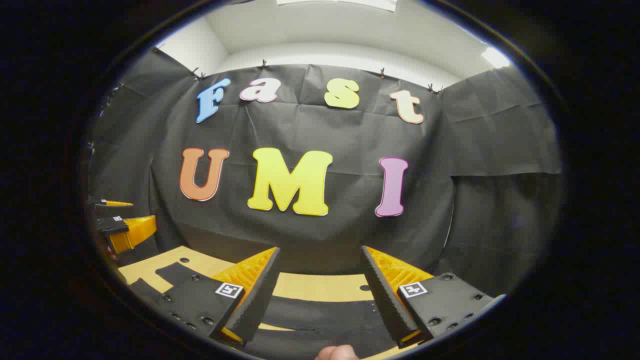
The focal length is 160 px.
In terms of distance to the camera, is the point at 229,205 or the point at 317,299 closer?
the point at 317,299

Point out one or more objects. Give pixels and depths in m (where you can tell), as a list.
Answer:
- worktop (320, 286): 0.522 m
- jeans (320, 315)

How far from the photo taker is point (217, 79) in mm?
651

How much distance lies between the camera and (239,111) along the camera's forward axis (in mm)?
671

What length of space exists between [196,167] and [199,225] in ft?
1.064

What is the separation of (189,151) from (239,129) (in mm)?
308

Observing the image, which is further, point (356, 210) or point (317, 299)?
point (356, 210)

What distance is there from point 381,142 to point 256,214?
26.11 inches

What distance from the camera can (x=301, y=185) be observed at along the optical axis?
63.1 cm

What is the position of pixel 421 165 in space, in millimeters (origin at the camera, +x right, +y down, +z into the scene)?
(499, -107, 678)

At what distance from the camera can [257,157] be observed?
64.4 cm

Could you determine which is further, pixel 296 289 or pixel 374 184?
pixel 374 184

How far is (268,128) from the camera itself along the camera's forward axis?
661 mm

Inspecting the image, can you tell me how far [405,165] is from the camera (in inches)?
25.96

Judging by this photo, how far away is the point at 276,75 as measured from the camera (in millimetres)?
722

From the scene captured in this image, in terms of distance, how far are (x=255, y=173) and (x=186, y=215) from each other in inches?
17.96

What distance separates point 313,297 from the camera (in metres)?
0.441

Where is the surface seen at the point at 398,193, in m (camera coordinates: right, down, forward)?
(0.345, 0.047, 0.647)
